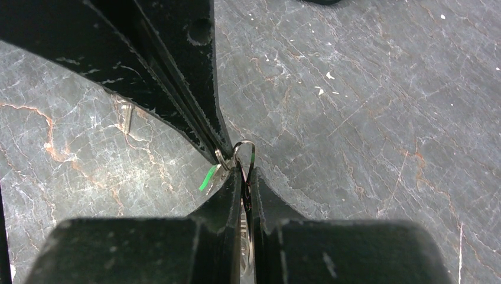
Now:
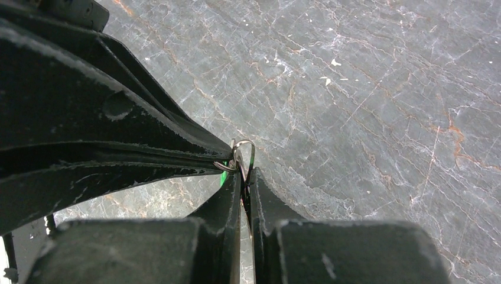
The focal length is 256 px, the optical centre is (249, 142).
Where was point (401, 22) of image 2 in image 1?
[389, 53]
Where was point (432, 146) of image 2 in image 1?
[400, 167]
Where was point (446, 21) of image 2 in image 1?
[424, 62]
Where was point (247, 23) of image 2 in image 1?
[252, 18]
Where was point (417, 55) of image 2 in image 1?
[398, 85]
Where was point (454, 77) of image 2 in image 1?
[424, 111]
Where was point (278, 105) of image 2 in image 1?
[272, 104]
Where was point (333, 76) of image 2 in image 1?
[326, 88]
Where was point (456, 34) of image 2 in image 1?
[430, 75]
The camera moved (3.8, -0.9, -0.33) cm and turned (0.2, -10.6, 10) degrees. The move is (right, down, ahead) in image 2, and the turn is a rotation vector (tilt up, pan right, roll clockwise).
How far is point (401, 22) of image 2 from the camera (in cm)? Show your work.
In image 1: (389, 53)
Lens distortion: small
With the camera's turn undone = (389, 53) rotated by (-0.2, 10.6, -10) degrees = (437, 13)
Shift in x = 437 − 401 = 36 px
Pixels from centre = 437 − 249 = 188 px
Depth = (focal length × move right − pixels from centre × move ahead) ÷ shift = (256 × 3.8 − 188 × (-0.33)) ÷ 36 = (972.8 − (-62.04)) ÷ 36 = 1034.84 ÷ 36 = 28.7 cm
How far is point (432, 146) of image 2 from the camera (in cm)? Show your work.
In image 1: (400, 167)
Lens distortion: small
With the camera's turn undone = (400, 167) rotated by (-0.2, 10.6, -10) degrees = (475, 137)
Shift in x = 475 − 432 = 43 px
Pixels from centre = 475 − 249 = 226 px
Depth = (focal length × move right − pixels from centre × move ahead) ÷ shift = (256 × 3.8 − 226 × (-0.33)) ÷ 43 = (972.8 − (-74.58)) ÷ 43 = 1047.38 ÷ 43 = 24.4 cm
